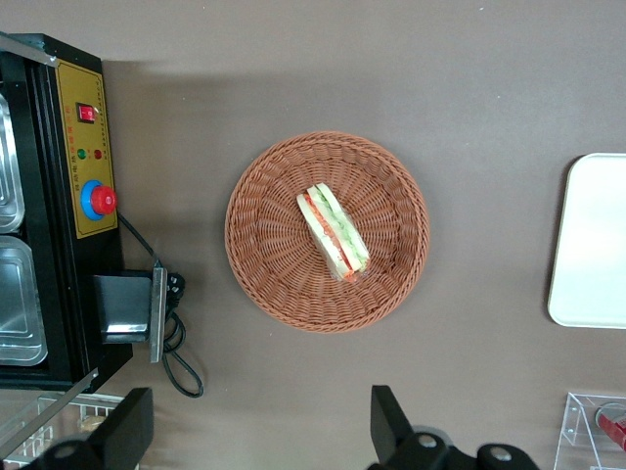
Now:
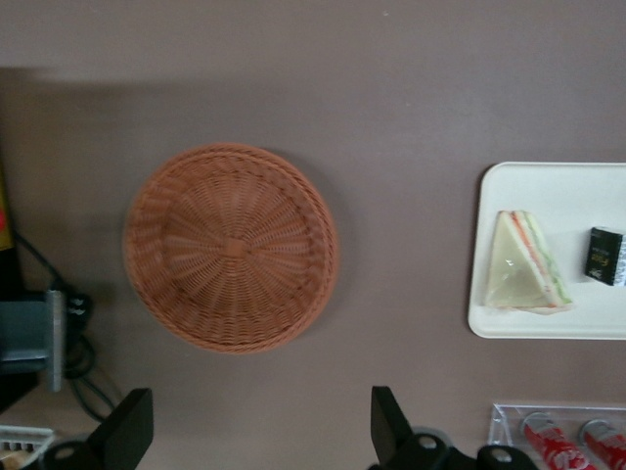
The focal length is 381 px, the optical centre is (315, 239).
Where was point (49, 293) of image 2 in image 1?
[154, 269]
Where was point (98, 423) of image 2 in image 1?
[183, 396]
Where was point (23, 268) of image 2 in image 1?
[124, 248]
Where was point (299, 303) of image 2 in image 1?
[385, 286]
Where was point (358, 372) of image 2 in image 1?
[435, 356]
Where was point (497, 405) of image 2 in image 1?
[572, 394]
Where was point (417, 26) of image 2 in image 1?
[512, 20]
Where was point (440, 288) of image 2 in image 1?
[521, 276]
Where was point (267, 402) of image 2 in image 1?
[345, 383]
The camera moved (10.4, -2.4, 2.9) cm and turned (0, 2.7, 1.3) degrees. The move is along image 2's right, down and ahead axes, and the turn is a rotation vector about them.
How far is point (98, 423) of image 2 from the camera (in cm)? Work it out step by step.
In image 1: (183, 396)
Lens distortion: small
Corrected for the turn = (183, 396) rotated by (0, -2.7, -1.3) degrees = (166, 402)
Disparity in x = 166 − 98 = 68 px
Pixels from centre = 166 − 315 = -149 px
Depth = (focal length × move right − pixels from centre × move ahead) / disparity = (381 × 10.4 − (-149) × 2.9) / 68 = (3962.4 − (-432.1)) / 68 = 4394.5 / 68 = 64.6 cm
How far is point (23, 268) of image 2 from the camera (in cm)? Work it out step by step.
In image 1: (124, 248)
Lens distortion: small
Corrected for the turn = (124, 248) rotated by (0, -2.7, -1.3) degrees = (101, 253)
Disparity in x = 101 − 23 = 78 px
Pixels from centre = 101 − 315 = -214 px
Depth = (focal length × move right − pixels from centre × move ahead) / disparity = (381 × 10.4 − (-214) × 2.9) / 78 = (3962.4 − (-620.6)) / 78 = 4583 / 78 = 58.8 cm
